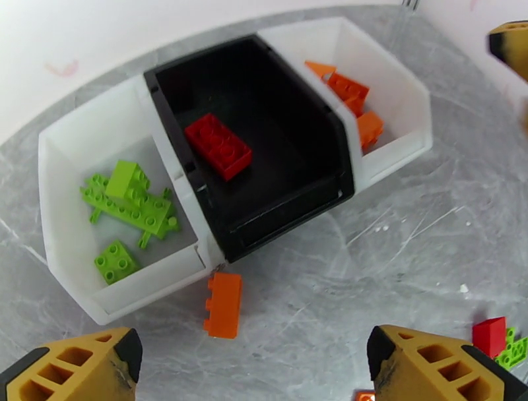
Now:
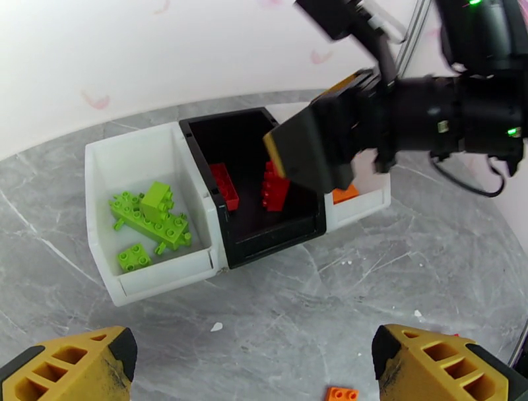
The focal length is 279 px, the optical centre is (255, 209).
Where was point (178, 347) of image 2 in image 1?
[179, 359]
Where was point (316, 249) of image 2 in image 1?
[343, 214]
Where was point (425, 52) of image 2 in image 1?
out of view
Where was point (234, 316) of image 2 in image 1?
[242, 317]
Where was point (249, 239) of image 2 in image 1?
[249, 222]
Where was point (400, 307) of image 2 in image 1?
[446, 283]
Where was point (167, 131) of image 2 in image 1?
[130, 90]
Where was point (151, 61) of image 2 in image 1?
[114, 10]
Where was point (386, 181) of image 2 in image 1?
[426, 115]
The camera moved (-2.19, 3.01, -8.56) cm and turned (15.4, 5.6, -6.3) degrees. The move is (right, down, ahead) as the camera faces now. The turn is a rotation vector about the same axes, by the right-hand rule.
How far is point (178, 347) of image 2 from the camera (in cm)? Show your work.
Same point in image 1: (179, 359)
Lens distortion: too large to triangulate
Depth by eye ≈ 24.0 cm
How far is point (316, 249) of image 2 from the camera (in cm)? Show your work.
Same point in image 1: (343, 214)
Lens distortion: small
Without the rotation = (343, 214) rotated by (-15.4, -5.6, 6.3) degrees = (312, 299)
Shift in y = 299 - 249 = 50 px
Pixels from centre = 299 - 209 = 90 px
Depth = (focal length * move down - pixels from centre * move ahead) / shift = (279 * 3.01 - 90 * (-8.56)) / 50 = (839.79 - (-770.4)) / 50 = 1610.19 / 50 = 32.2 cm
